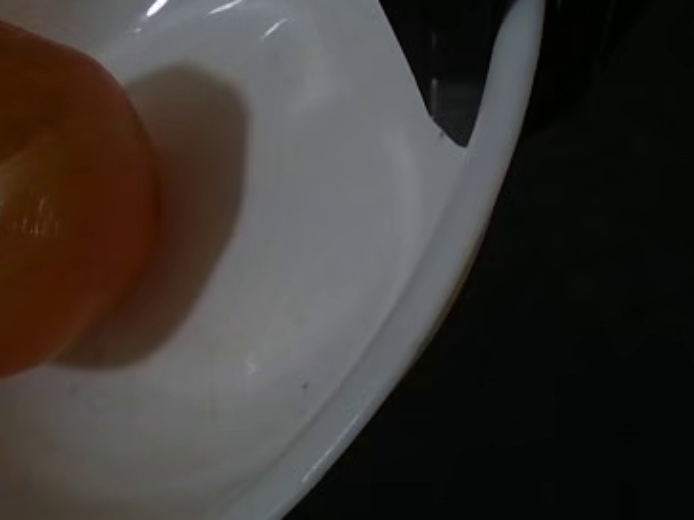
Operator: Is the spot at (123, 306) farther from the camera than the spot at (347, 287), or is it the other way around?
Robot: The spot at (123, 306)
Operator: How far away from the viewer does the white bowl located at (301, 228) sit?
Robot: Around 13.5 centimeters
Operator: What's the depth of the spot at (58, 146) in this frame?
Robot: Around 12.3 centimeters
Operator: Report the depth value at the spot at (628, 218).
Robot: Around 52.6 centimeters
